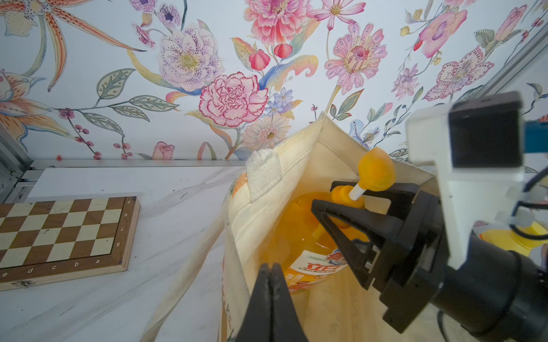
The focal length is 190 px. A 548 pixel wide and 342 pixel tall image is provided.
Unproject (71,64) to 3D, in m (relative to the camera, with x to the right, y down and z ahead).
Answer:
(-0.338, -0.161, 0.323)

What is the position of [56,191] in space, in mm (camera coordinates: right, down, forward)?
(-419, 46, 374)

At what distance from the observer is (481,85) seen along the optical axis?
1.942 ft

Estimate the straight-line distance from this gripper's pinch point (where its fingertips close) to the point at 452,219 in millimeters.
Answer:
107

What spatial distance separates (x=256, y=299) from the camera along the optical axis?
7.1cm

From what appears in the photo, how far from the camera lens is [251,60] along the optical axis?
1.280 ft

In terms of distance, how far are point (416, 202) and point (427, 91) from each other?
59.2 centimetres

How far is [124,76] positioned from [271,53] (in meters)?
0.280

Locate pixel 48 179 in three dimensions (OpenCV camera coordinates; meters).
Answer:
(-0.447, 0.025, 0.384)

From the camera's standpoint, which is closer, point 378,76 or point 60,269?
point 60,269

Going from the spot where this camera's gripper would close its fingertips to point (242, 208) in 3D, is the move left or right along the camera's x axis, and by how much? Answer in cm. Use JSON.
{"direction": "left", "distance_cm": 2.3}

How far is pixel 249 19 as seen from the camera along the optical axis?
34.1 centimetres

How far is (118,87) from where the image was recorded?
365mm

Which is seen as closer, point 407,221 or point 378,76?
point 407,221

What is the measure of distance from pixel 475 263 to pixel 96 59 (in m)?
0.527

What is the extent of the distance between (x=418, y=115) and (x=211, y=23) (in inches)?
14.00

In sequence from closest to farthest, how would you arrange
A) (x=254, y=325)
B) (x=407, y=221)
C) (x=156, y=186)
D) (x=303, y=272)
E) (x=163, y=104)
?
(x=254, y=325)
(x=407, y=221)
(x=303, y=272)
(x=163, y=104)
(x=156, y=186)

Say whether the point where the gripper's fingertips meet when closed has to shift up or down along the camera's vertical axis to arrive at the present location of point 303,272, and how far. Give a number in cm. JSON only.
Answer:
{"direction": "down", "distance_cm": 6.5}

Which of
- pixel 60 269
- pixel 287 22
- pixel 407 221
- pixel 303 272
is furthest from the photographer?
pixel 287 22

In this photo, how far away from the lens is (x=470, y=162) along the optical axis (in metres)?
0.095

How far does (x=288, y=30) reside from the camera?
368 millimetres

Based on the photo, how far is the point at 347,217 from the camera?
16.8 cm

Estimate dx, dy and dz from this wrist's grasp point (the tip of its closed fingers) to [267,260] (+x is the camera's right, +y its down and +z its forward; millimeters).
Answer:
(-5, 54, 133)

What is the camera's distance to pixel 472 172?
0.313 feet

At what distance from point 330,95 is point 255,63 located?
21.6 centimetres

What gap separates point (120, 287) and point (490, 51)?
0.976 meters
